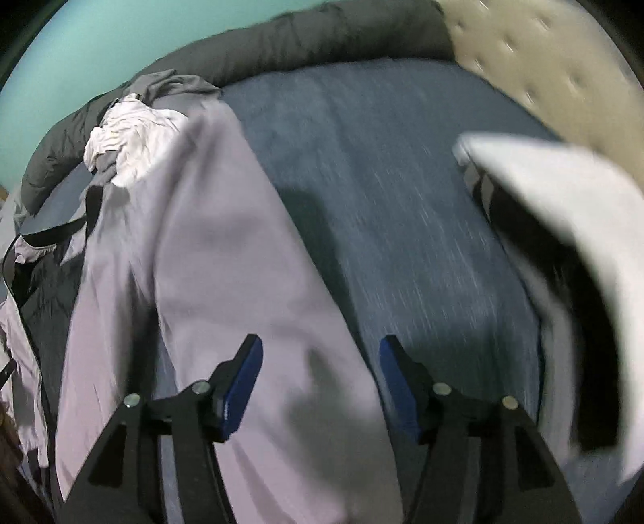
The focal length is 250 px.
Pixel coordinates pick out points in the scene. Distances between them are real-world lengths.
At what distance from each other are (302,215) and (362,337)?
0.135 metres

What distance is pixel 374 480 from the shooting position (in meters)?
0.121

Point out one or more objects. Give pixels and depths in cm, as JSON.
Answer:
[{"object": "blue sheet", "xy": [395, 210], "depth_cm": 23.3}]

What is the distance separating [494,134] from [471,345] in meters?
0.340

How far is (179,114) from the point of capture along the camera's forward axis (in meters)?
0.392

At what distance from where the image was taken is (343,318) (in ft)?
0.573

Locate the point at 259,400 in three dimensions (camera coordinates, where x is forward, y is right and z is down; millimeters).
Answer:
(152, -43, 85)

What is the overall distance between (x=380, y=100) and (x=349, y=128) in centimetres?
12.5

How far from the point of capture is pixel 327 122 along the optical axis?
1.102ft

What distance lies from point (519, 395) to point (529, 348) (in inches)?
1.51

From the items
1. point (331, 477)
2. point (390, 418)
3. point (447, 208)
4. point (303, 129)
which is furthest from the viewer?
point (303, 129)

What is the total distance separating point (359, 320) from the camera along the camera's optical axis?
0.612ft

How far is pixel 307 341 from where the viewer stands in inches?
6.54

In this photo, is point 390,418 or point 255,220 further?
point 255,220

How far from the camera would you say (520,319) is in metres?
0.154

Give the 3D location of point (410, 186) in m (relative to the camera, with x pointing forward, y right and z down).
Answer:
(0.246, 0.097, -0.098)

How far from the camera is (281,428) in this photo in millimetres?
140

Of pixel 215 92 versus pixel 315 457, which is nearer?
pixel 315 457
